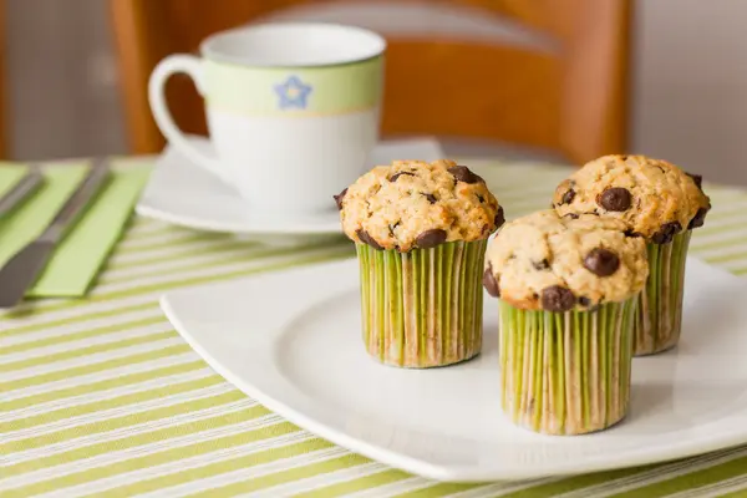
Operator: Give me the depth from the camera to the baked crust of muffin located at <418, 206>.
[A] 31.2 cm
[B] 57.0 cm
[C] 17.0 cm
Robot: B
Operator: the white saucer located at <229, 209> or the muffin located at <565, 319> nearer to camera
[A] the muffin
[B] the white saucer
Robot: A
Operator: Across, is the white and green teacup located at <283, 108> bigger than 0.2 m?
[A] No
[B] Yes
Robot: A
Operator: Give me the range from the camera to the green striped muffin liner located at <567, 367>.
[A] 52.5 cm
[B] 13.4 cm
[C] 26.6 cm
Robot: A
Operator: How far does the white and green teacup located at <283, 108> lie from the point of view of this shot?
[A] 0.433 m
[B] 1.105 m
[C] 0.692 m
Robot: C
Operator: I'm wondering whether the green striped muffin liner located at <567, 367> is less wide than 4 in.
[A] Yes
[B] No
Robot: A
